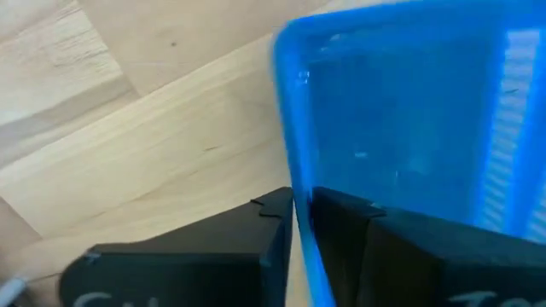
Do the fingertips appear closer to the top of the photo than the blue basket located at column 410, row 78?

No

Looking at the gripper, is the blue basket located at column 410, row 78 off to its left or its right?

Right

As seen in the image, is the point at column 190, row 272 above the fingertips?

No

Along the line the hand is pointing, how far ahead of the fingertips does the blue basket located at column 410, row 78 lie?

3 centimeters

